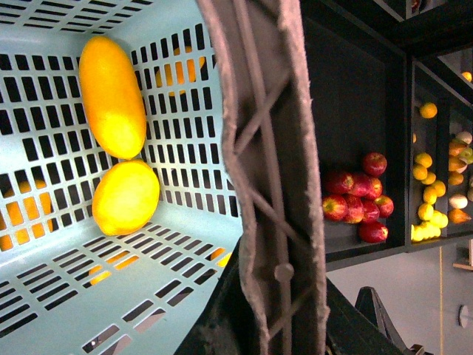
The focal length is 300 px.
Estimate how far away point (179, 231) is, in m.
0.300
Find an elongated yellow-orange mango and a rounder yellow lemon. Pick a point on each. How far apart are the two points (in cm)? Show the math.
Elongated yellow-orange mango: pixel (111, 96), depth ≈ 25.6 cm
Rounder yellow lemon: pixel (126, 195), depth ≈ 28.0 cm
Difference in the image plane ≈ 8.8 cm
Depth difference = 28.0 − 25.6 = 2.4 cm
Distance = √(difference in the image plane² + depth difference²) = √(8.8² + 2.4²) = 9.1 cm
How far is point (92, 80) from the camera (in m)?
0.252
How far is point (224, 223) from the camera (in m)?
0.287
